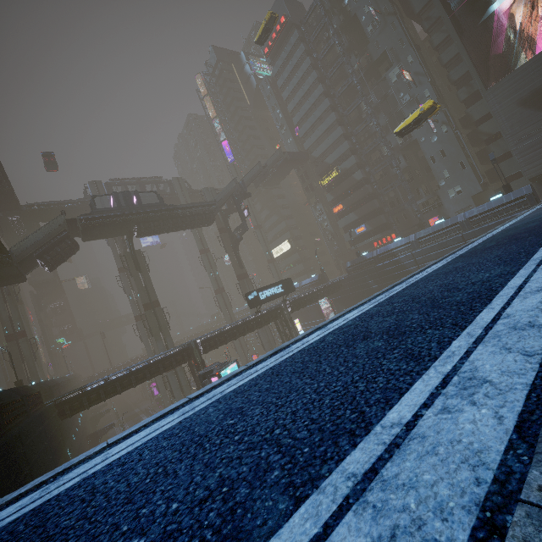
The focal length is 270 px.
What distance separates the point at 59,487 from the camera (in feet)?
9.99

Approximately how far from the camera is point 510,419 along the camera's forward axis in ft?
4.89

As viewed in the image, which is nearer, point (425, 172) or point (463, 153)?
point (463, 153)

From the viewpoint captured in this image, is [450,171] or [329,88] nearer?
[450,171]

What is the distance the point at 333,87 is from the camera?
165 ft

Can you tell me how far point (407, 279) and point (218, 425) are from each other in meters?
8.15

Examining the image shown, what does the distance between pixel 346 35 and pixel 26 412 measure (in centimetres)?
6612

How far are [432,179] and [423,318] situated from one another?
52625 mm

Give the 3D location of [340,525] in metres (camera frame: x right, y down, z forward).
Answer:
(0.32, 1.16, 1.24)

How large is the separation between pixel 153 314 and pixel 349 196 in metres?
39.8

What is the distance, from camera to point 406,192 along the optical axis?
156 ft

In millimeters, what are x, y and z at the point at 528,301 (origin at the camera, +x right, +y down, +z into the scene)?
(2827, 331, 2980)

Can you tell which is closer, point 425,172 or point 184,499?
point 184,499

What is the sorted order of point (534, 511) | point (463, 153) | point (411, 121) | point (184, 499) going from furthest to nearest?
1. point (463, 153)
2. point (411, 121)
3. point (184, 499)
4. point (534, 511)

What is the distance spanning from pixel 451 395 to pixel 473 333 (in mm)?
1181

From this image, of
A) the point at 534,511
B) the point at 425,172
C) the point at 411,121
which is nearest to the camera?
the point at 534,511

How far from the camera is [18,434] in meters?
12.4

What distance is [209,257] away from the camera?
5728cm

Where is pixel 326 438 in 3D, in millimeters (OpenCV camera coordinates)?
(399, 1202, 1947)

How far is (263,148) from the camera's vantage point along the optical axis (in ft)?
246

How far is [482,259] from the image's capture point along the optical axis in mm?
6883

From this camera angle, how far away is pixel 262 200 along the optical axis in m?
75.4

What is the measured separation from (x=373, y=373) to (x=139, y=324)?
5057 centimetres
